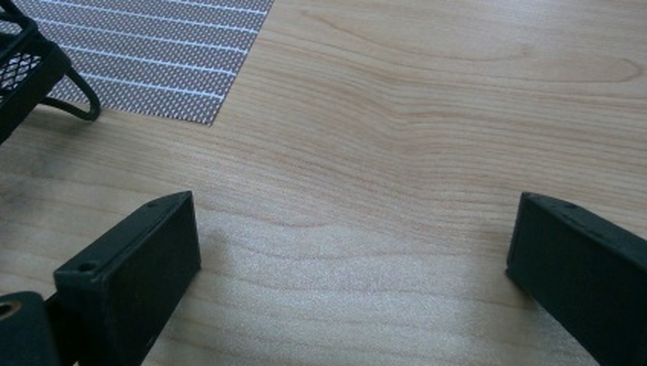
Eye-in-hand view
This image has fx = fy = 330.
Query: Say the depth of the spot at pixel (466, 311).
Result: 91 mm.
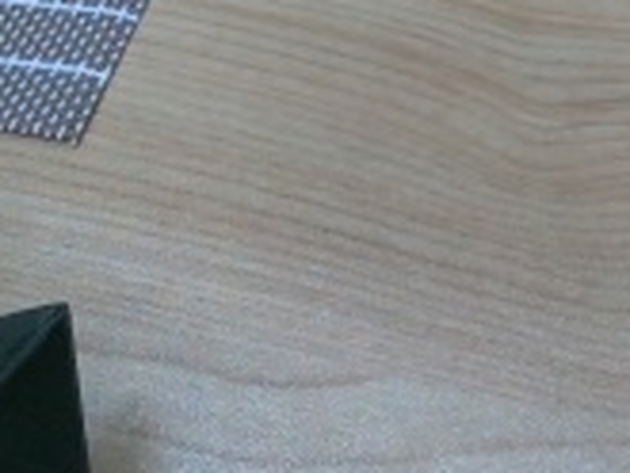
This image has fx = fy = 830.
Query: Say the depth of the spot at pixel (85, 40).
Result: 135 mm.
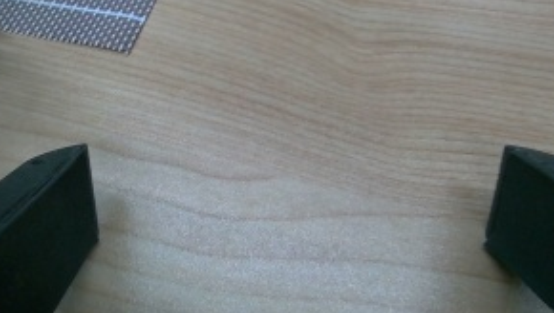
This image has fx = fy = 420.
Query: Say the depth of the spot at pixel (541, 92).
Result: 118 mm.
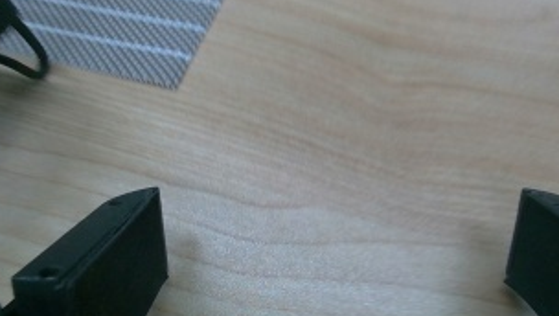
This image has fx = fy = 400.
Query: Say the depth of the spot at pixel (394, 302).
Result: 96 mm.
